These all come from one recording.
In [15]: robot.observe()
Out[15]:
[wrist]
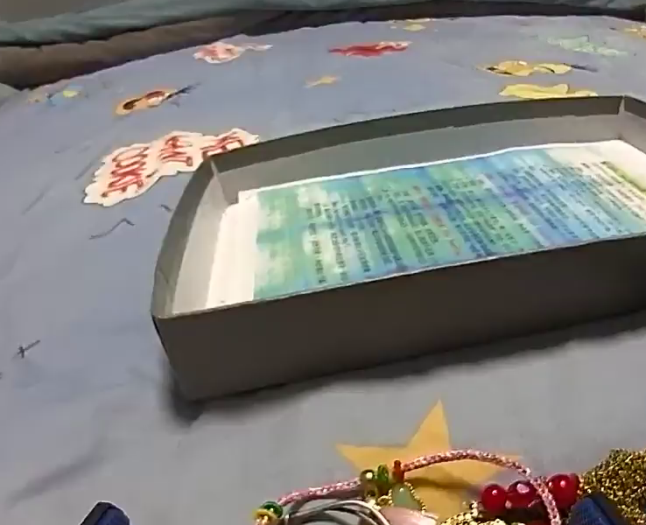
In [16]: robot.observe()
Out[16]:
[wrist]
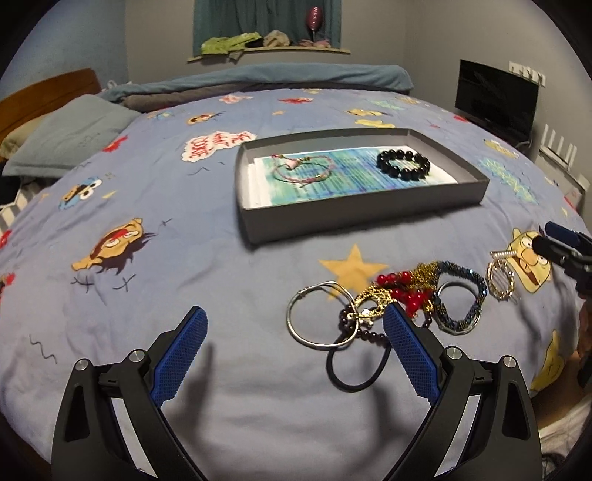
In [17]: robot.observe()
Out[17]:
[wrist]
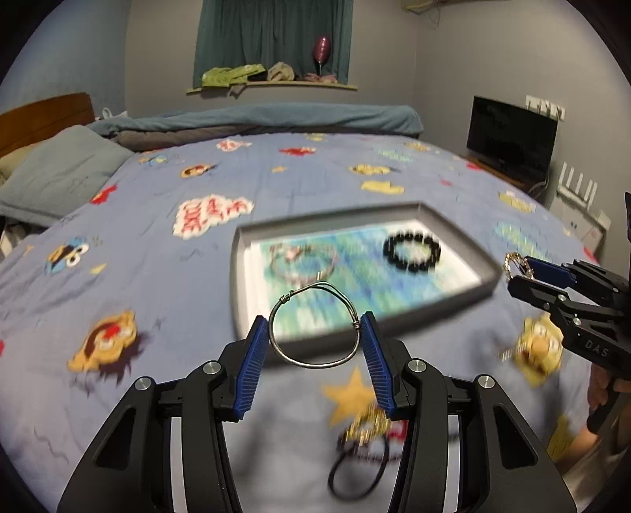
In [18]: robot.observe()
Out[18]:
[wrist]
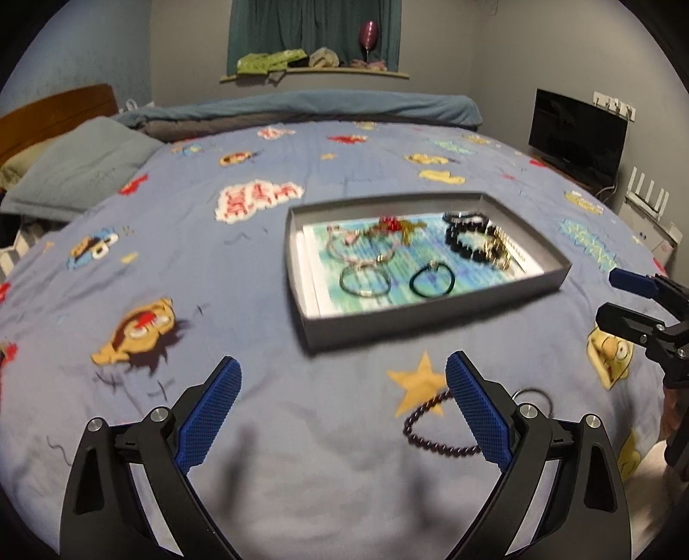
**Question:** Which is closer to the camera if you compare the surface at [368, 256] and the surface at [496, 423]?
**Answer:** The surface at [496, 423]

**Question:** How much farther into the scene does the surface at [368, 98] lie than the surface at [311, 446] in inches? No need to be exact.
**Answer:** 34 inches

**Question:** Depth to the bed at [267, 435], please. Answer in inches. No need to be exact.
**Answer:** 6 inches

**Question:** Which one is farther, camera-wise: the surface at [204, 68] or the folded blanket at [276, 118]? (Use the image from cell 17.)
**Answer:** The surface at [204, 68]

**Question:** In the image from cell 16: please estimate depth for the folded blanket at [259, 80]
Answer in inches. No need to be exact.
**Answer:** 37 inches

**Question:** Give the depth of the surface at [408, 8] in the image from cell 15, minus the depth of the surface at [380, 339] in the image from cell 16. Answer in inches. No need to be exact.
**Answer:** 39 inches

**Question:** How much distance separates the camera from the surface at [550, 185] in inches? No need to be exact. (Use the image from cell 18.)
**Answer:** 21 inches

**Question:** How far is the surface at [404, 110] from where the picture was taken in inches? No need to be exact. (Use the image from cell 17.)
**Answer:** 44 inches

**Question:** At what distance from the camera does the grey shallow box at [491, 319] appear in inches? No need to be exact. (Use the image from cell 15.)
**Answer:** 7 inches

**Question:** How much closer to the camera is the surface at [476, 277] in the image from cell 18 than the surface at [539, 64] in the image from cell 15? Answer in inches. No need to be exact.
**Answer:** 14 inches

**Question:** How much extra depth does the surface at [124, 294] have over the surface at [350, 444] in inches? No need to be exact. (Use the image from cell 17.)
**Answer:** 4 inches

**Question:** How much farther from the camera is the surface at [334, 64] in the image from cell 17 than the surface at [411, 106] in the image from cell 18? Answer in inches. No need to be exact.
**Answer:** 35 inches

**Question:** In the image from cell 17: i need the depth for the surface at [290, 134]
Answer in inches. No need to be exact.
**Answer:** 40 inches

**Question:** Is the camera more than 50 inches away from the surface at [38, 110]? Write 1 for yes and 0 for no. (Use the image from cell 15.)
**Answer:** 0

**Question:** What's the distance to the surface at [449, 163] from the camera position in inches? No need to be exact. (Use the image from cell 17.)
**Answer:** 30 inches

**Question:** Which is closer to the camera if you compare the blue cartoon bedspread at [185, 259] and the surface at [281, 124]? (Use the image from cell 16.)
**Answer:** The blue cartoon bedspread at [185, 259]

